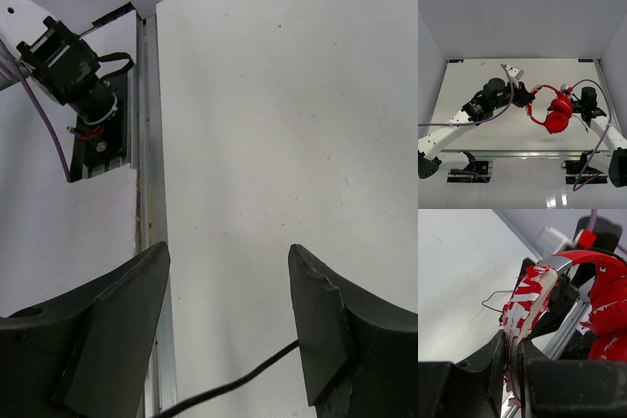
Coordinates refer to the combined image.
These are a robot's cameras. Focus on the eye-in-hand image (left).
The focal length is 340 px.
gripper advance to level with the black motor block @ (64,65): 342 mm
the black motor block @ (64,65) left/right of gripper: Left
